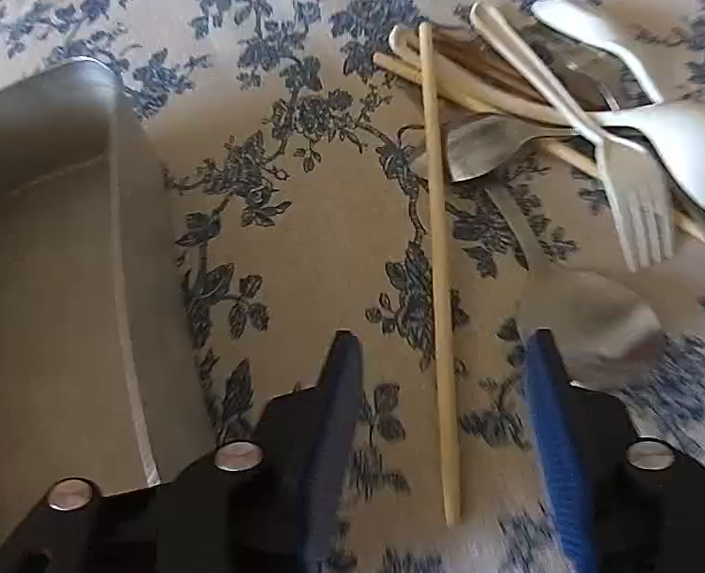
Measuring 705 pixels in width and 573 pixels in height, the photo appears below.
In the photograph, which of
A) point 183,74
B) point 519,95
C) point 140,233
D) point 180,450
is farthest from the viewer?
point 183,74

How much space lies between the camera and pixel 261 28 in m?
0.263

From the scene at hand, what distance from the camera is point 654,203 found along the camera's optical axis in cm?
18.0

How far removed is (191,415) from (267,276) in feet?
0.197

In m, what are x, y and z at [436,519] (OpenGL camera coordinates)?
(0.023, -0.070, -0.162)

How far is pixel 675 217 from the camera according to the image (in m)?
0.188

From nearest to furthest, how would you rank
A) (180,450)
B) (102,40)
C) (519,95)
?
(180,450), (519,95), (102,40)

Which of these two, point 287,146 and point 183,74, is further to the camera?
point 183,74

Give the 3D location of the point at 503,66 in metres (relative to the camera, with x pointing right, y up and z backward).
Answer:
(0.064, 0.095, -0.230)

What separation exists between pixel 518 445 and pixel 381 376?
0.157 feet

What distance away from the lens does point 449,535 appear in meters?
0.159

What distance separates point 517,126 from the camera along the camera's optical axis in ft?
0.712

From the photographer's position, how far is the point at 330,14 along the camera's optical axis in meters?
0.260

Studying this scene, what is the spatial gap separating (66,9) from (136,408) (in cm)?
27.9

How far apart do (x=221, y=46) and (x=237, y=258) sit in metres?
0.120

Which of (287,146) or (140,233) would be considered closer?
(140,233)

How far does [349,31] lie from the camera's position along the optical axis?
0.252m

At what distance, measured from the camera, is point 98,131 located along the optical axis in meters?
0.220

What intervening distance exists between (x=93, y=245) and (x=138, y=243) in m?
0.063

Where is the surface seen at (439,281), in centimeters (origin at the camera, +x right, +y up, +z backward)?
(2.9, 0.2, -19.1)

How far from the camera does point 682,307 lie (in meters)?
0.176

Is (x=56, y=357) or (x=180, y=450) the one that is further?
(x=56, y=357)

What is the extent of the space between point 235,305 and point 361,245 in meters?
0.050
